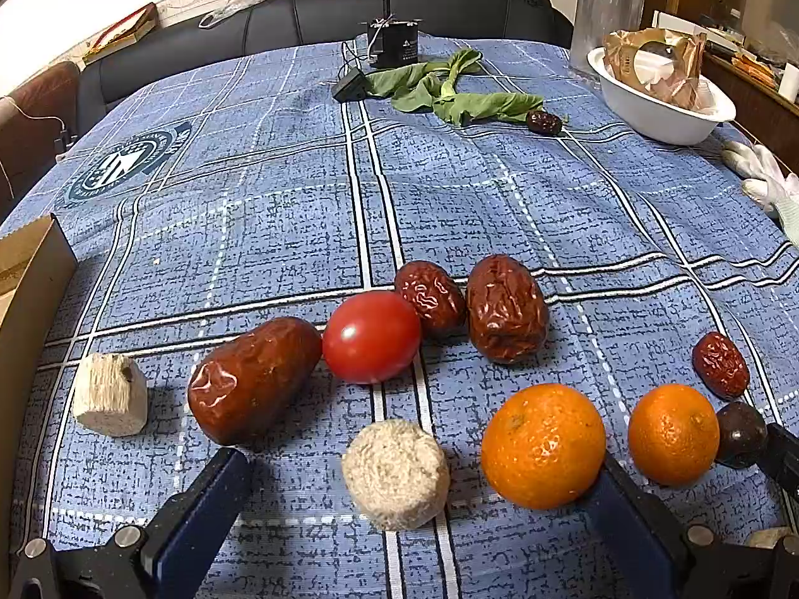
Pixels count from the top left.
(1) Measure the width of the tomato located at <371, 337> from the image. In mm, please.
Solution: It measures about 31 mm.
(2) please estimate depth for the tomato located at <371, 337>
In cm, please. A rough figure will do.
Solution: Around 11 cm.
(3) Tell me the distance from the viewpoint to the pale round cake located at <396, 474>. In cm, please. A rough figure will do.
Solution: Around 8 cm.
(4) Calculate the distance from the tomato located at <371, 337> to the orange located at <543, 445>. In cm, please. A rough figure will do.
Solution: approx 6 cm
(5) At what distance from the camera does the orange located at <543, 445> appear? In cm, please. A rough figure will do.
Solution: It's about 9 cm away.
